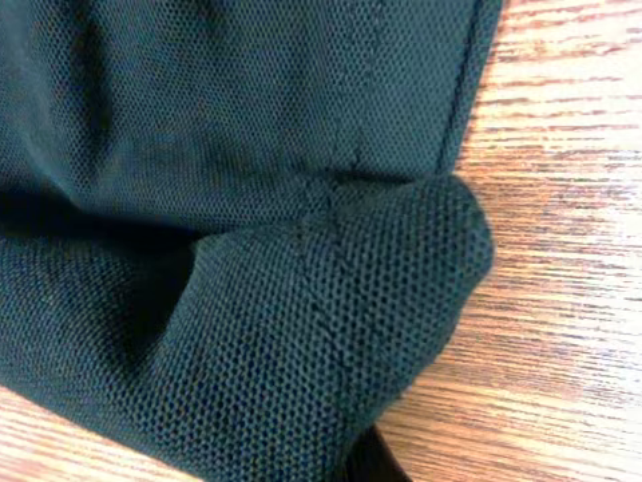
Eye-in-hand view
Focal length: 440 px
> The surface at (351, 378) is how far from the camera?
7.7 cm.
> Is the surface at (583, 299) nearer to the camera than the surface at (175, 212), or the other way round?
The surface at (583, 299).
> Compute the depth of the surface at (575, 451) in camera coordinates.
9.3 cm.
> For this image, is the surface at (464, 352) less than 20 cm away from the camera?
Yes.
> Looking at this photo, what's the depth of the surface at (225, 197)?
10.7 cm.
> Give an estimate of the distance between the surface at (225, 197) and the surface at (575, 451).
9.8 cm.
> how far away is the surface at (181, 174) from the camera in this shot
10.8 cm.
